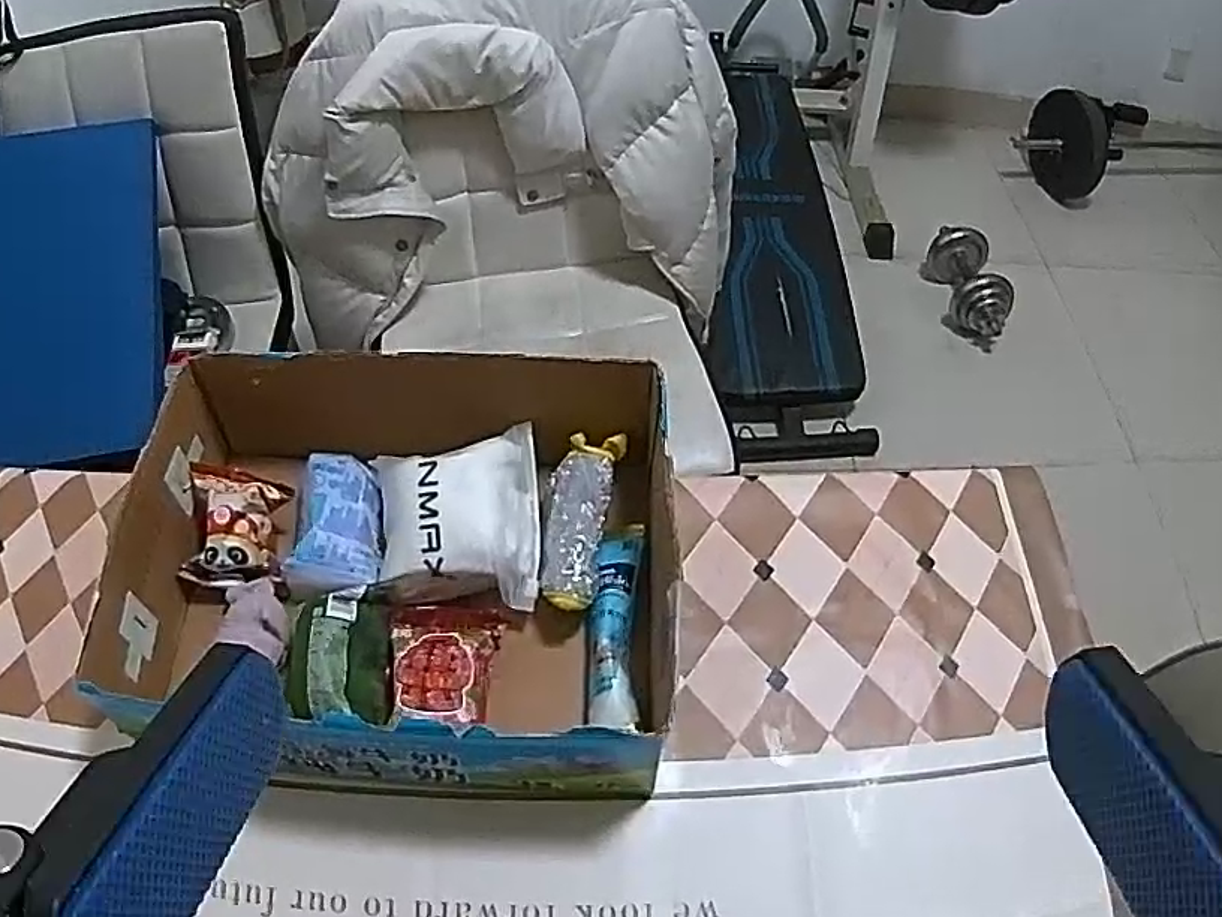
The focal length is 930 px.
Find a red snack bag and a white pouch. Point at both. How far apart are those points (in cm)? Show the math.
Red snack bag: pixel (447, 645), depth ≈ 53.3 cm
White pouch: pixel (463, 517), depth ≈ 56.3 cm
Offset in the image plane ≈ 7.5 cm
Depth offset = 56.3 - 53.3 = 3.0 cm
Total distance = sqrt(offset in the image plane^2 + depth offset^2) = sqrt(7.5^2 + 3.0^2) = 8.1 cm
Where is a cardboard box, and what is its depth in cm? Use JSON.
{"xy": [264, 415], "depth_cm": 61.4}
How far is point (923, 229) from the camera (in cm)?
204.7
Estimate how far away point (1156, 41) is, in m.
2.20
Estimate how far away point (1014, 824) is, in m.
0.50
